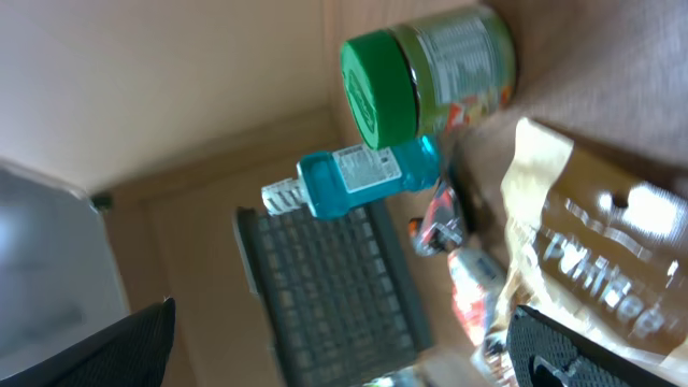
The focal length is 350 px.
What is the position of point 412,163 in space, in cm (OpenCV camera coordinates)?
(7.0, -2.8, 34.4)

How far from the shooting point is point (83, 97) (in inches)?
26.68

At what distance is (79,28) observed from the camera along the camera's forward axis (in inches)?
20.80

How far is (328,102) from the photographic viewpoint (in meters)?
1.079

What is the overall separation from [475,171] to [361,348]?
19.20 inches

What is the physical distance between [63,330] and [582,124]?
130.84 inches

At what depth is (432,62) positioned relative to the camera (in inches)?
6.92

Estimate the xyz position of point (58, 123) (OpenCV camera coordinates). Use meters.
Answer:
(-0.591, -0.145, 0.723)

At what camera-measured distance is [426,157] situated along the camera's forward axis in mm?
344

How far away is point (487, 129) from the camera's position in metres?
0.241

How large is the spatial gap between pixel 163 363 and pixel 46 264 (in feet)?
10.723

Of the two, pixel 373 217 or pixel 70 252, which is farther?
pixel 70 252

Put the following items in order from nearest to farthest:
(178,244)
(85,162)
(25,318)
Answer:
(85,162)
(178,244)
(25,318)

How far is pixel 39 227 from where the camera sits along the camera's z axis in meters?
2.555

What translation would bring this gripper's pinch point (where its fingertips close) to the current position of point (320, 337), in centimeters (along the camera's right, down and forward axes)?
(-3.7, 23.3, 55.0)

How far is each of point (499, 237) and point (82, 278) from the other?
10.174ft

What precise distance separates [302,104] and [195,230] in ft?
1.636

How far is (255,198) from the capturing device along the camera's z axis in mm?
1073

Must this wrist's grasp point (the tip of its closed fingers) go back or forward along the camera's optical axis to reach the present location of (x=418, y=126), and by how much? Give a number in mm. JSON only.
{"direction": "forward", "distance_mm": 92}

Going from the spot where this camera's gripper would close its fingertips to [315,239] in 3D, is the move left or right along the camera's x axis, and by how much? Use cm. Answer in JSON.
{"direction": "left", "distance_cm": 4.7}

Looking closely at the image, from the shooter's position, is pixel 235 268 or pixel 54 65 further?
pixel 235 268

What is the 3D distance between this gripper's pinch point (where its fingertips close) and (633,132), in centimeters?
13.6

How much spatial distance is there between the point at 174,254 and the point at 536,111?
1.072 metres

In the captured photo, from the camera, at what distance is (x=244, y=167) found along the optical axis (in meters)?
1.085

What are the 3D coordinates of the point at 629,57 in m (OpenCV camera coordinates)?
(0.107, -0.050, 0.128)

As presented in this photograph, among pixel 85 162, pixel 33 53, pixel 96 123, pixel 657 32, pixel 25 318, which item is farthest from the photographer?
pixel 25 318

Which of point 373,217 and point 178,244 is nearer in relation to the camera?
point 373,217
